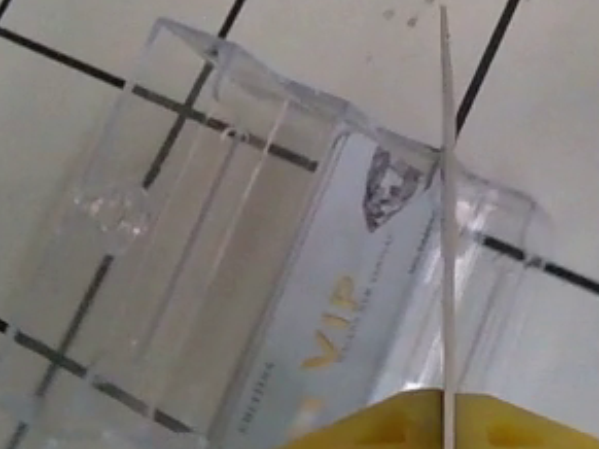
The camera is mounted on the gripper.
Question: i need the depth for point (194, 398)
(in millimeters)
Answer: 291 mm

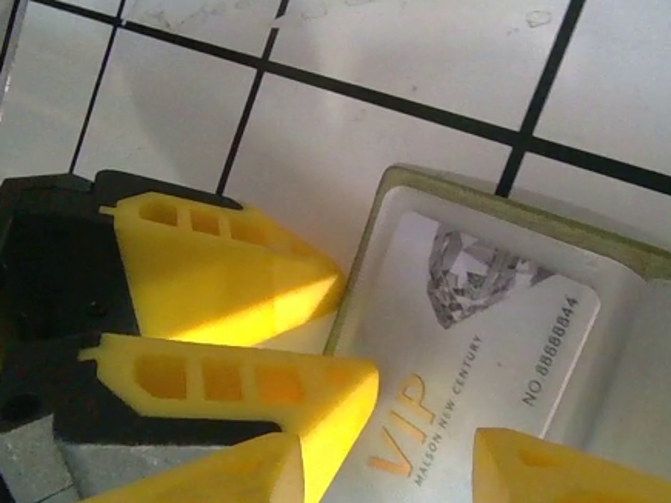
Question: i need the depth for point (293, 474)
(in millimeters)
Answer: 87 mm

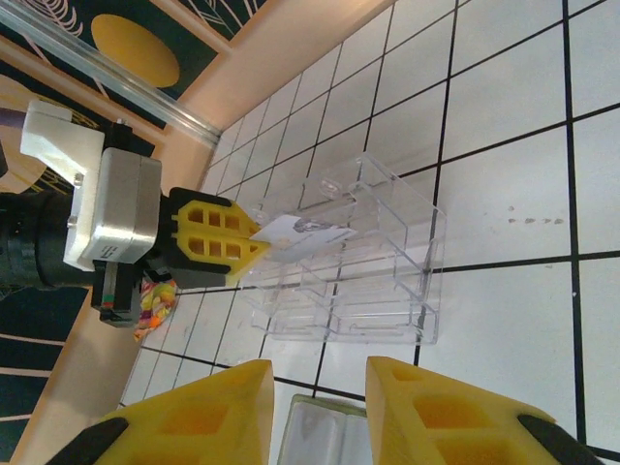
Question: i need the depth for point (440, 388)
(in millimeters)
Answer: 71 mm

